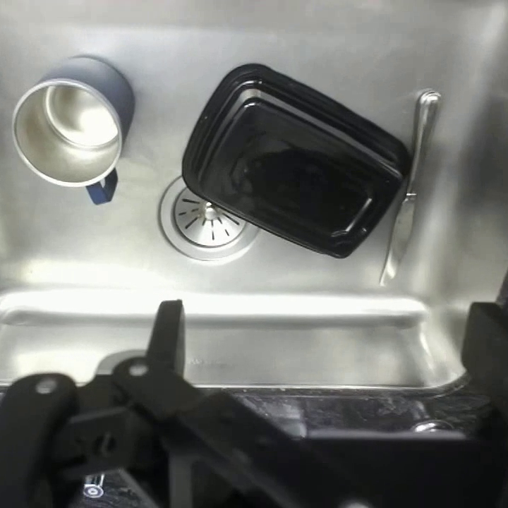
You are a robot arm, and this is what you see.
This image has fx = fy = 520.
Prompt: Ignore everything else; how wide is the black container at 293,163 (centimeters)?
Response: 13.6

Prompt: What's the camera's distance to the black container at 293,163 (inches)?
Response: 19.1

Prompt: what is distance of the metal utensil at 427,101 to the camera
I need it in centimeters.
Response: 50.1

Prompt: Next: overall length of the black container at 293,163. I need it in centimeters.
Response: 20.4

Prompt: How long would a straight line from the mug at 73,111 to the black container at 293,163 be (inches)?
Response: 8.7

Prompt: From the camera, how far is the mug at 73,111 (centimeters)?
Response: 50.8

